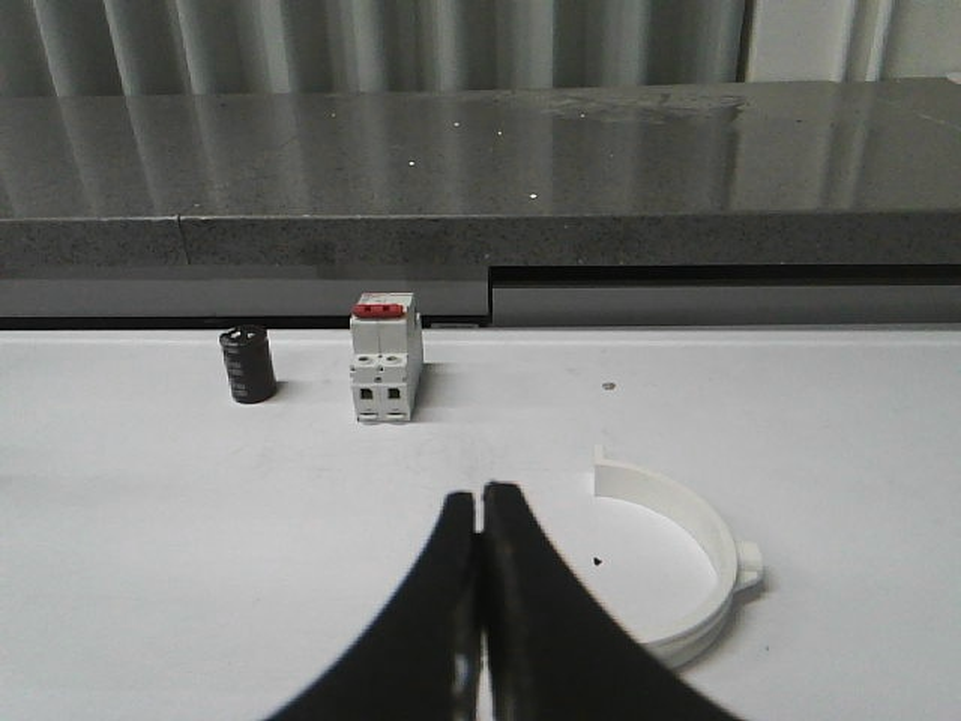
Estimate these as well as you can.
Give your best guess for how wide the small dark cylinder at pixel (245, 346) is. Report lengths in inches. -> I'd estimate 1.1 in.
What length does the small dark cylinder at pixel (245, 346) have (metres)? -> I'd put the small dark cylinder at pixel (245, 346) at 0.052 m.
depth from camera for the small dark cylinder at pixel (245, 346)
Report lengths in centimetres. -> Roughly 48.3 cm from the viewpoint.
